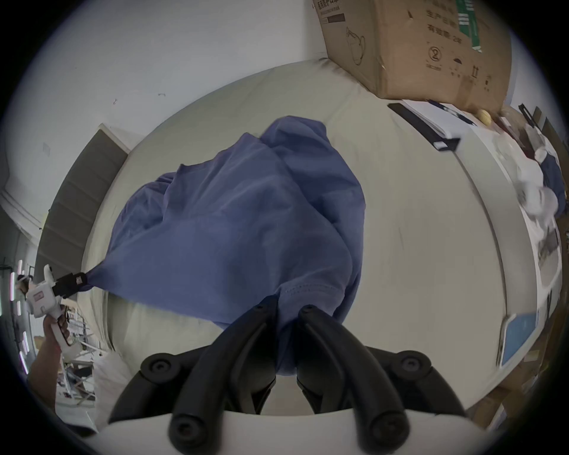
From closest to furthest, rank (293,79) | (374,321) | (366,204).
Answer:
(374,321) → (366,204) → (293,79)

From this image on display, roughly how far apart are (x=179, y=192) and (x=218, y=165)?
0.090 m

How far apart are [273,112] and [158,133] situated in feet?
2.510

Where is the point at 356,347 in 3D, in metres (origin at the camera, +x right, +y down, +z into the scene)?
(0.029, 0.048, 0.052)

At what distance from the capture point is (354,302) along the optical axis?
14.4 centimetres

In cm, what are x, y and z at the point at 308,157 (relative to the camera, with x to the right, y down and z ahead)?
(3.3, -9.7, 21.7)

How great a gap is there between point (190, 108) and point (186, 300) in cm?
90.1

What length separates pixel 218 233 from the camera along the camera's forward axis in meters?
0.207

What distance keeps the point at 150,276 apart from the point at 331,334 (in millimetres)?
293

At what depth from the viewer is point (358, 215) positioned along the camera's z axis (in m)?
0.172

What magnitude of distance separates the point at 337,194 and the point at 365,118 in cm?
19.5

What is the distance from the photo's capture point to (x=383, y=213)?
17.0 cm

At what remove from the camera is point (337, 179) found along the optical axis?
194 millimetres

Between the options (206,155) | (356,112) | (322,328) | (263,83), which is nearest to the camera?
(322,328)

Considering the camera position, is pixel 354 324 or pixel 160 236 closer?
pixel 354 324

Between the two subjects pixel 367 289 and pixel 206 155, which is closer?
pixel 367 289

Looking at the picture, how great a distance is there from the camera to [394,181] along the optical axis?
181mm

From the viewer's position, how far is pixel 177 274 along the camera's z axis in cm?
20.8

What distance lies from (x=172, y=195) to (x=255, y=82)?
572mm

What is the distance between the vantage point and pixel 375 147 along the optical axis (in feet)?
0.687

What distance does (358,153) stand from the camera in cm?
21.2

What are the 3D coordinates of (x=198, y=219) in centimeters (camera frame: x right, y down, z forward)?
(-12.5, -1.3, 22.4)

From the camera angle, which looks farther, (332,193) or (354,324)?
(332,193)
